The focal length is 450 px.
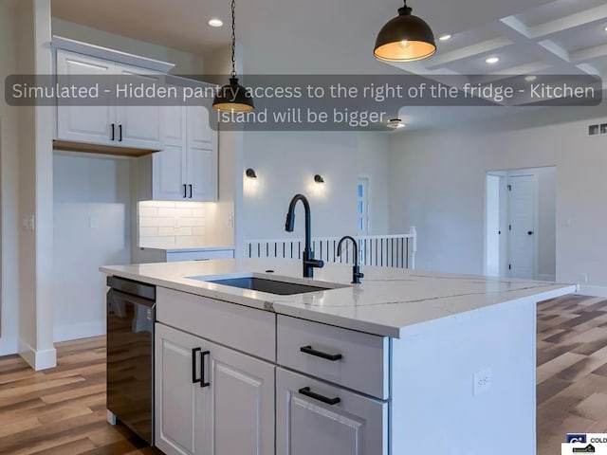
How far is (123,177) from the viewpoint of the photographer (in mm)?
4789

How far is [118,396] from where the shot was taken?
8.38ft

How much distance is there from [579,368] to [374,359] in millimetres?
3328

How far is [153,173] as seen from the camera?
14.7 feet

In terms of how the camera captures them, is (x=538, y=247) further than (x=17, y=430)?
Yes

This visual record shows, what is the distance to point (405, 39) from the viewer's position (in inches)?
89.0

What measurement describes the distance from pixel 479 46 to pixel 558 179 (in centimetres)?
328

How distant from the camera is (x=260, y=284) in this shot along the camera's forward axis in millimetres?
2414

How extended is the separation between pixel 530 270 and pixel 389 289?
900cm

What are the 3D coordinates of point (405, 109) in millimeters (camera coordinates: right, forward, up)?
(1724, 7594, 1997)

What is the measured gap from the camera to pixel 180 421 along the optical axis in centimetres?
207

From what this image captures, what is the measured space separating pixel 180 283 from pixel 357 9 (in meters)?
3.09

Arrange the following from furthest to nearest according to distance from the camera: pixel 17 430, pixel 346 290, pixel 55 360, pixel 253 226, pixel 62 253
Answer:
1. pixel 253 226
2. pixel 62 253
3. pixel 55 360
4. pixel 17 430
5. pixel 346 290

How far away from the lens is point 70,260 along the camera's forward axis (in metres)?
4.46

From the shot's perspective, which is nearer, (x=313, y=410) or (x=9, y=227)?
(x=313, y=410)

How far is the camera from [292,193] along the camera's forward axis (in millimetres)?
7934

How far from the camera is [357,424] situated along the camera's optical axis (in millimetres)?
1275

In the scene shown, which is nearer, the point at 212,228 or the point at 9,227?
the point at 9,227

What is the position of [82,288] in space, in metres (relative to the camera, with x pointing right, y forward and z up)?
(-2.24, 4.54, -0.62)

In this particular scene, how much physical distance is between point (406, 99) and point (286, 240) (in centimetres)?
303

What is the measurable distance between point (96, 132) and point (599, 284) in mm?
7376

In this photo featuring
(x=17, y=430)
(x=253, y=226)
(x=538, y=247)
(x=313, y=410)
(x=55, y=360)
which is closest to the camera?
(x=313, y=410)

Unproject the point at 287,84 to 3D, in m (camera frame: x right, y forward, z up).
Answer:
(-0.22, 6.30, 2.00)
